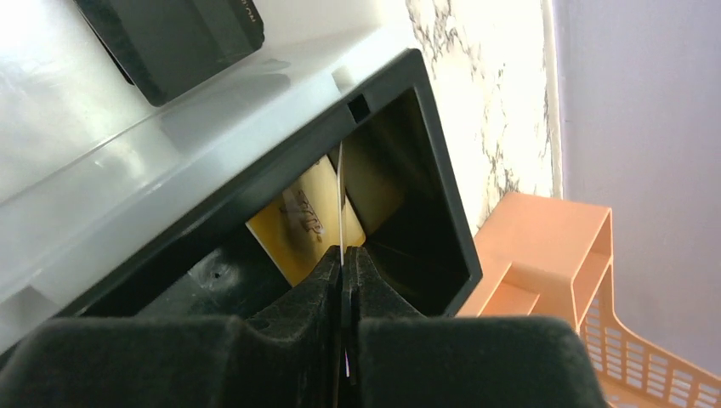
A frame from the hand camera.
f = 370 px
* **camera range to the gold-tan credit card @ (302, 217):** 6.9 inches.
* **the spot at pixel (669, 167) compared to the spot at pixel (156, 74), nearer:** The spot at pixel (156, 74).
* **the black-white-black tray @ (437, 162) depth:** 5.4 inches.
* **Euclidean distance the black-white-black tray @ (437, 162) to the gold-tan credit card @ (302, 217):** 2.8 inches.
